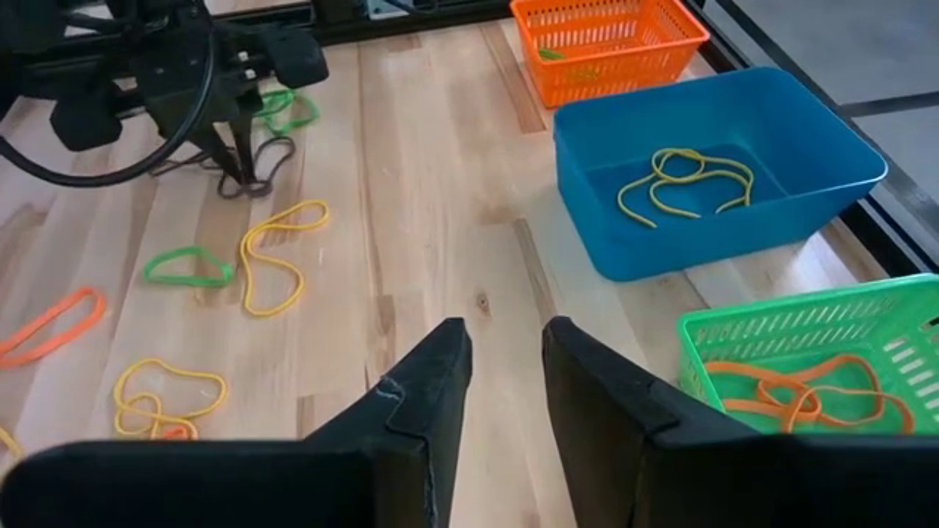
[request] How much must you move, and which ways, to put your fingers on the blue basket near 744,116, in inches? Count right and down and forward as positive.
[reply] 8.4, -1.1, 12.1
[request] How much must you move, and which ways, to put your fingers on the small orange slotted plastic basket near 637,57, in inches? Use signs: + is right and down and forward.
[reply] 5.3, -2.9, 13.6
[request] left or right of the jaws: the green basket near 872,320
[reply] right
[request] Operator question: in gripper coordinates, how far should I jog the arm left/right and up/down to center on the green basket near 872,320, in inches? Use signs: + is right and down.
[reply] 8.9, 2.9
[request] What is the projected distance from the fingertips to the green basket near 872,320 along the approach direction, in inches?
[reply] 5.9
